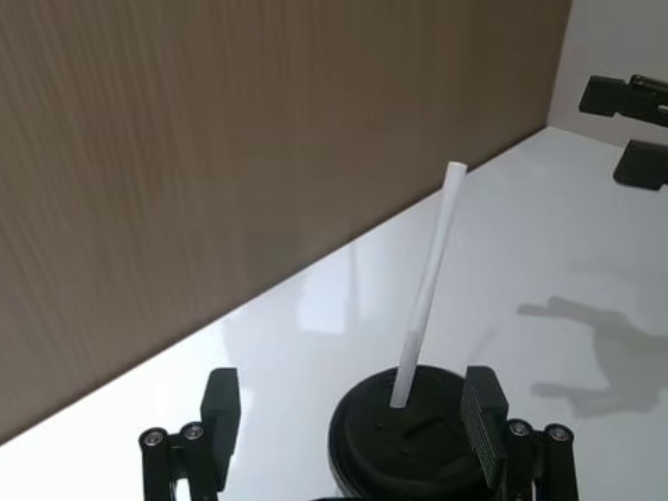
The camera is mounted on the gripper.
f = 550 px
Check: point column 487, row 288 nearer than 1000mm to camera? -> yes
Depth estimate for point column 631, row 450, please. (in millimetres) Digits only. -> 354
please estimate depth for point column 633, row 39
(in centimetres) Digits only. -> 63.5
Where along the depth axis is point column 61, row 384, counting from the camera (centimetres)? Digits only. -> 39.6
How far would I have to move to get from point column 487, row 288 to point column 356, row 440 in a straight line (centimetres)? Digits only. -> 28.1
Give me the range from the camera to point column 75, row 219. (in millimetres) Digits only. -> 349
